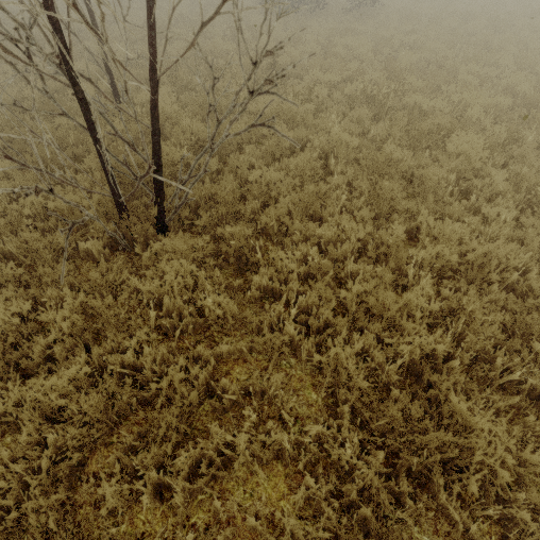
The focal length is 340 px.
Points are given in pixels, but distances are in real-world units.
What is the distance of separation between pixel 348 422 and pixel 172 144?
5581mm

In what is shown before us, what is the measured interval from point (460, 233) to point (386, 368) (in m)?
2.53

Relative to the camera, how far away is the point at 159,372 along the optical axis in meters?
3.35

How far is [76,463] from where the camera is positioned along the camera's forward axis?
2570 millimetres

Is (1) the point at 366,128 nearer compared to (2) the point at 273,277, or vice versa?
(2) the point at 273,277

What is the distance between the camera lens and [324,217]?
511 centimetres

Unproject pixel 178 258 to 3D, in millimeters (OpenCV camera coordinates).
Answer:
(-1136, -141, 4129)

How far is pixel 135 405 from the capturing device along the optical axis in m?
3.13

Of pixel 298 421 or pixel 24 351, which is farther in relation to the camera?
pixel 24 351

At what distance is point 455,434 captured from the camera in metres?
2.93

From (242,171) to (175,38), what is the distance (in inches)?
442

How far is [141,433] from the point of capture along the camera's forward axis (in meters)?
3.08

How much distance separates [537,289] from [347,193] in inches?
113

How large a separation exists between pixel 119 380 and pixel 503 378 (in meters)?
3.73

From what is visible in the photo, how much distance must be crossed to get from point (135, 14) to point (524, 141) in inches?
722

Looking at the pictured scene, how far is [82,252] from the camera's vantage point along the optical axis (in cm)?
464

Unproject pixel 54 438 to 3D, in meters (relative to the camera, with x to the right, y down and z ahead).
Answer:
(-1.78, 1.39, 2.77)

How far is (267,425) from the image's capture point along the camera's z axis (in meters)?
2.91

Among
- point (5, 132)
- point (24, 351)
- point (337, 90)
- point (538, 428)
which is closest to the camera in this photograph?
point (538, 428)

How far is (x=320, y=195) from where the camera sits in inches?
208

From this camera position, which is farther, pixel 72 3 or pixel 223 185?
pixel 223 185

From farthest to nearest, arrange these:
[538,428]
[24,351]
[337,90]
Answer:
[337,90], [24,351], [538,428]

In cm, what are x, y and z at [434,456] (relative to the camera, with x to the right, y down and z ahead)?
(123, 141, 265)
